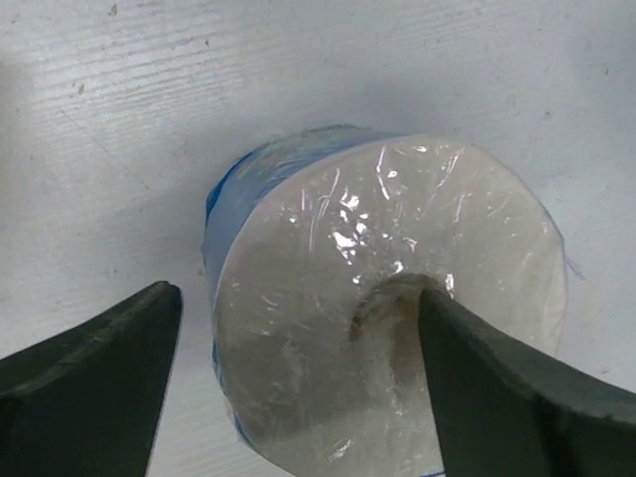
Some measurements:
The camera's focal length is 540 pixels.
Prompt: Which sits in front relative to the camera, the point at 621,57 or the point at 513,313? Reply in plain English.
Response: It looks like the point at 513,313 is nearer.

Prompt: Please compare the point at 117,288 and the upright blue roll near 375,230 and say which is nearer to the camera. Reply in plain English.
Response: the upright blue roll near 375,230

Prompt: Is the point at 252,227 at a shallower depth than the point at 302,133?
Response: yes

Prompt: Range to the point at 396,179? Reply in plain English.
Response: Around 14.4 cm.

